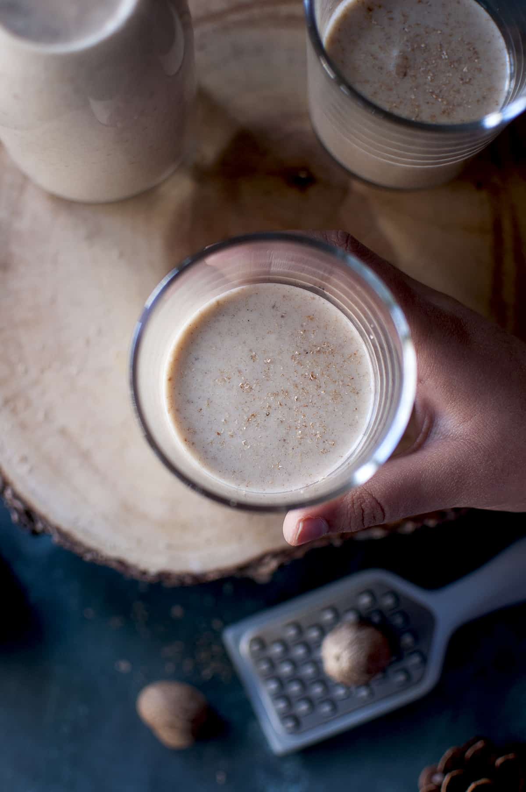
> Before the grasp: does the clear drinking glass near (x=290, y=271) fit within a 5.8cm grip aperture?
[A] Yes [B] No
B
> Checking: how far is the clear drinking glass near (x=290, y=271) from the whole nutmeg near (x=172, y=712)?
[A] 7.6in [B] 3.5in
A
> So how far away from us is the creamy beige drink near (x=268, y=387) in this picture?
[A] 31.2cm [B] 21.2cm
A
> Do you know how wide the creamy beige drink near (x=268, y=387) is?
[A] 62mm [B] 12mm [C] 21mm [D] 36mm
A
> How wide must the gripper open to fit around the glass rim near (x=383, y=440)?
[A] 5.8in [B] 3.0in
B
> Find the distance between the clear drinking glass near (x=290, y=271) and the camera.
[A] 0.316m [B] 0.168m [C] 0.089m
A
